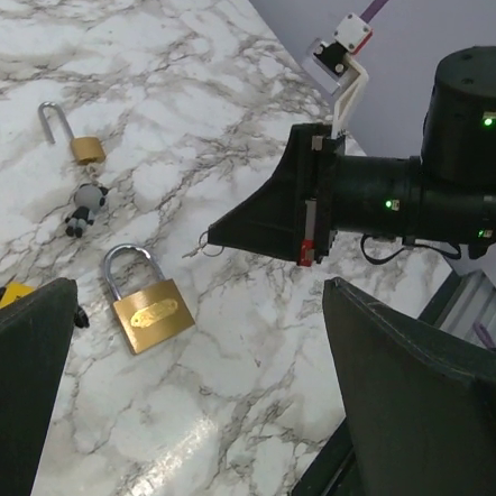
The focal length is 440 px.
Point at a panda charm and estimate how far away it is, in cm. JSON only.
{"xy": [90, 196], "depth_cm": 41.7}
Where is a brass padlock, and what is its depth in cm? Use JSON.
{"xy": [154, 312], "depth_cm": 40.4}
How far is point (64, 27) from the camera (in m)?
0.52
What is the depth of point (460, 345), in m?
0.09
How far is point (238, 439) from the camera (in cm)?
40.7
